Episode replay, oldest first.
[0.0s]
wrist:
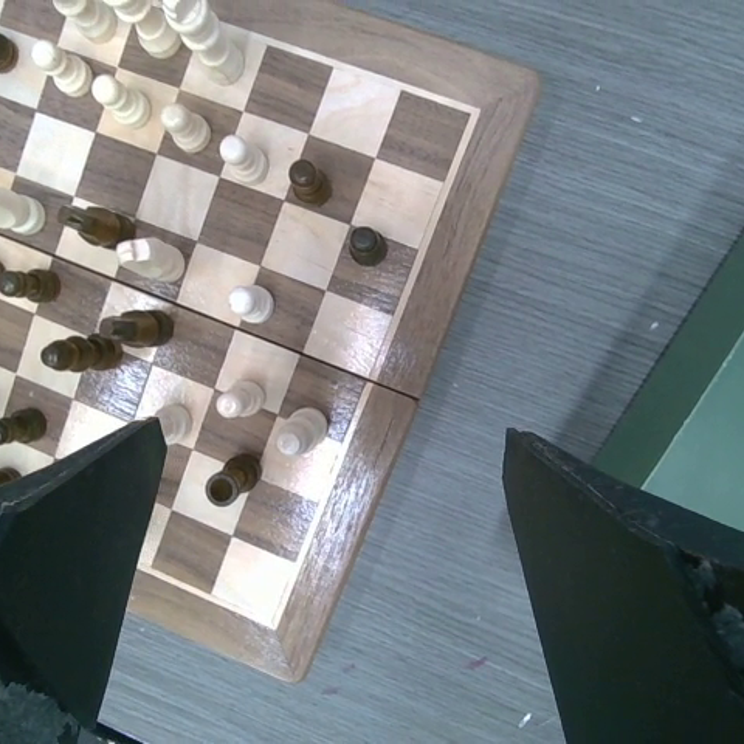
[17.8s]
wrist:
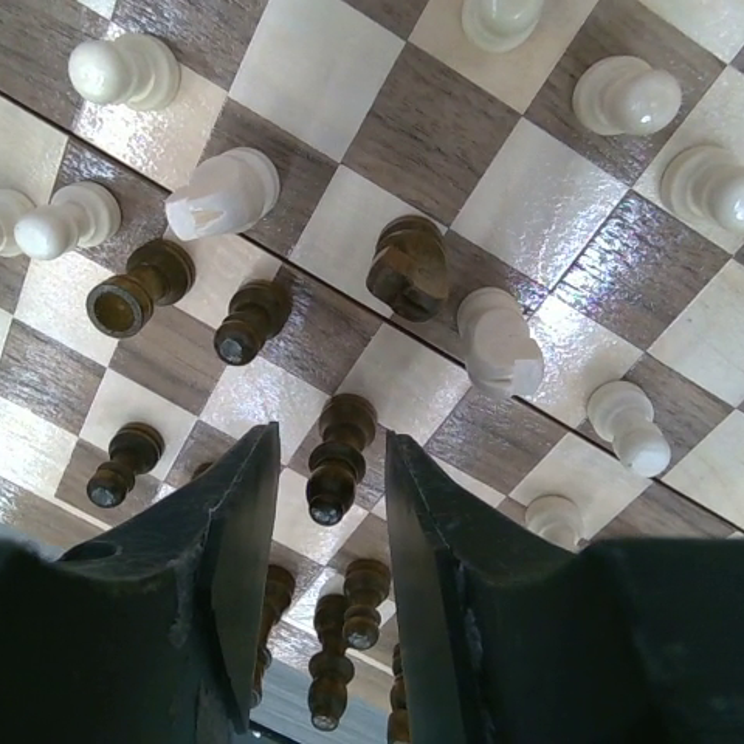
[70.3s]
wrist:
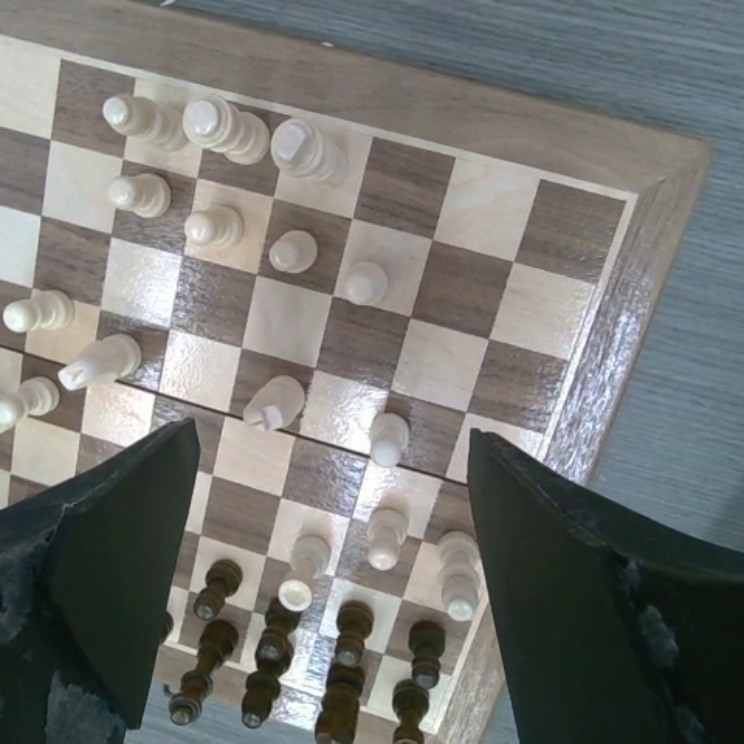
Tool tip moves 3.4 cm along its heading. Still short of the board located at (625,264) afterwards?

Yes.

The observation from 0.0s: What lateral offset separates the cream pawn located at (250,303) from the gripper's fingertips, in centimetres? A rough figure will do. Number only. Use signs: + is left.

3

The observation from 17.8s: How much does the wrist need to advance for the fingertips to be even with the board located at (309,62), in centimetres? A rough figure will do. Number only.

6

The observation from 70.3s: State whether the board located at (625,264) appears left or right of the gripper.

right

